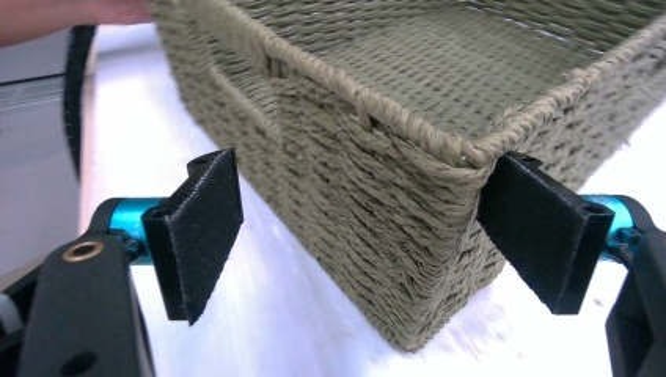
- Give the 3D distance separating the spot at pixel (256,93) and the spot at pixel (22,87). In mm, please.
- 1942mm.
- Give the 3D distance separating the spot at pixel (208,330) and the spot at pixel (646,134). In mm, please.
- 350mm.
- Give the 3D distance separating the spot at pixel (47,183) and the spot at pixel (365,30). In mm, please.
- 1321mm.
